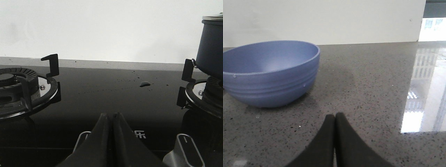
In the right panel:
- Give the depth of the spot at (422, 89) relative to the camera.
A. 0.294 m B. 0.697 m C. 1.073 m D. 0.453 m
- A
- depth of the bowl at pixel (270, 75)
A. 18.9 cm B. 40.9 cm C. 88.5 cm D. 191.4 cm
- A
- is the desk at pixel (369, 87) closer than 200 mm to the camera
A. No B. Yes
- A
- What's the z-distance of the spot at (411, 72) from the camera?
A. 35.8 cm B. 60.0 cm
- A
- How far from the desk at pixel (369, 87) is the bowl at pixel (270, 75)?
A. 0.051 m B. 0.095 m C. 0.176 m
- C
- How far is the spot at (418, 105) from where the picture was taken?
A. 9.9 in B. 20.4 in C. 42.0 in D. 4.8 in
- A
